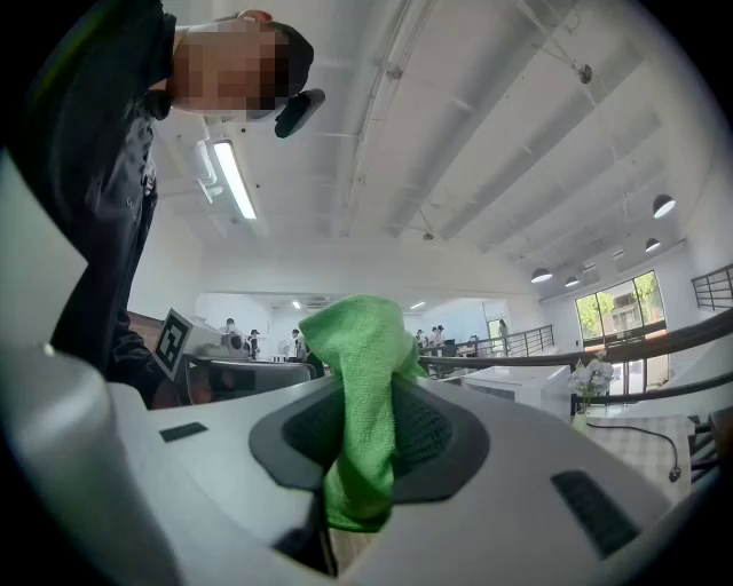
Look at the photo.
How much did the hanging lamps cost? I can't tell what the lamps cost from a photo.
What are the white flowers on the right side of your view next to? They are next to a table with a checkered covering.
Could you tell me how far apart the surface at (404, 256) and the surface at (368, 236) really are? roughly 0.90 m
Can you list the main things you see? I see a green cloth, a gripper, a person in dark clothes, a black-and-white marker, white flowers, a checkered table covering, railings, hanging lamps, a large window and some people in the background.
